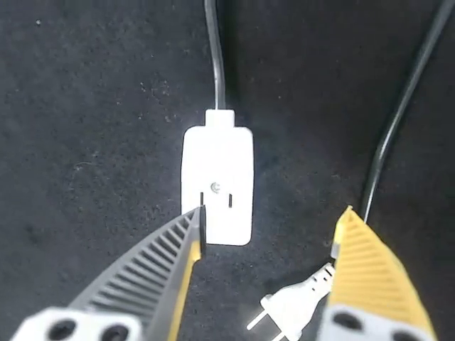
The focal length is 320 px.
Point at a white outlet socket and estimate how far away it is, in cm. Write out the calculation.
Position in the image: (217, 181)
Edges: (181, 177), (253, 177)
Apparent size = 253 − 181 = 72 px
Actual size ≈ 3.0 cm
Distance = focal length × actual size / apparent size = 320 × 3.0 / 72 = 13.3 cm
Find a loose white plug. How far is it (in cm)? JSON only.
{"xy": [295, 309], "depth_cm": 15.3}
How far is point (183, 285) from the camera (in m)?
0.101
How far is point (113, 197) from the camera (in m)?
0.162
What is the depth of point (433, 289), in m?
0.154
